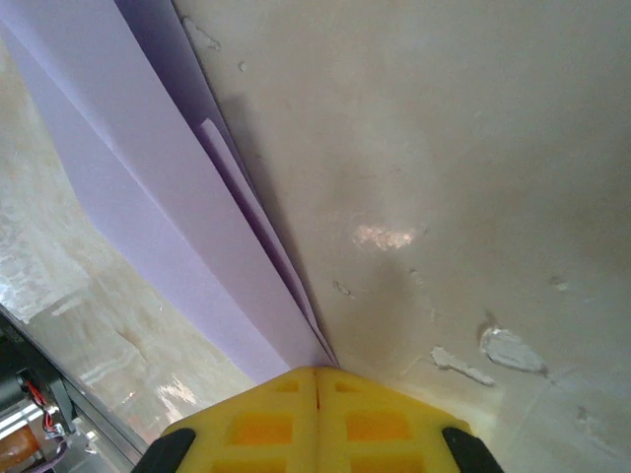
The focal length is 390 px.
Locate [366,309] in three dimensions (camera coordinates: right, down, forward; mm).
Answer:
(10, 13, 76)

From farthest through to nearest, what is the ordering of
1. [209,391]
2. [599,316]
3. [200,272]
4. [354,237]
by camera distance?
[209,391] → [200,272] → [354,237] → [599,316]

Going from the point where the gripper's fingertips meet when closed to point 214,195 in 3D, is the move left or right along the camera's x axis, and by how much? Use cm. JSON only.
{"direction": "left", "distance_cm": 2.2}

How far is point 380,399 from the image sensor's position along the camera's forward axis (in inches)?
2.89

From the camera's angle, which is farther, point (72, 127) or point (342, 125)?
point (72, 127)

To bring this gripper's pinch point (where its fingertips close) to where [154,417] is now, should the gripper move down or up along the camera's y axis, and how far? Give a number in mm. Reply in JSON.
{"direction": "down", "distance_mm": 53}

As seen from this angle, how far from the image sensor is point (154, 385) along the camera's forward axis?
0.174 metres

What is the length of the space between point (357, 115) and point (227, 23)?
0.106 feet

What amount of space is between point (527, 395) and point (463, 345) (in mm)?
12

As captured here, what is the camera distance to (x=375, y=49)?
56 mm

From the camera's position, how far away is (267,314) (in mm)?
89

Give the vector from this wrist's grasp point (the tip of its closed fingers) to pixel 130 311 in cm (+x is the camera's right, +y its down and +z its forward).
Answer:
(-7.7, -0.6, 6.6)

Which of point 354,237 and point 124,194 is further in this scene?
point 124,194

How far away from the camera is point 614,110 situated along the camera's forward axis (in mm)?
42

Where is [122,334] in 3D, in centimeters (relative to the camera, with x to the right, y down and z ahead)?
(-8.8, 4.3, 17.6)

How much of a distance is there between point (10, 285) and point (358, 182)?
0.360 m

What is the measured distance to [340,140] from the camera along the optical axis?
65mm

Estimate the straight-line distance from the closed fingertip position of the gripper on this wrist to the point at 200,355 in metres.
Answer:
0.055

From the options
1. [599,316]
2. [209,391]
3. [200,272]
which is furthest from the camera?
[209,391]

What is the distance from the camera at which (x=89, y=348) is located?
0.224m

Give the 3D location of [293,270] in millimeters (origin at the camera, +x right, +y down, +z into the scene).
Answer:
(-5, 6, 84)

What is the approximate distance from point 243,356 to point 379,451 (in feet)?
0.191

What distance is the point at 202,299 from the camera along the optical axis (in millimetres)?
110

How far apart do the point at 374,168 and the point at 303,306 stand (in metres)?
0.037

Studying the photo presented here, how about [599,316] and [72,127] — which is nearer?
[599,316]

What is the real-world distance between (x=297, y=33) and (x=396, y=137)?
24 millimetres

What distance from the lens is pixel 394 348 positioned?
0.245 ft
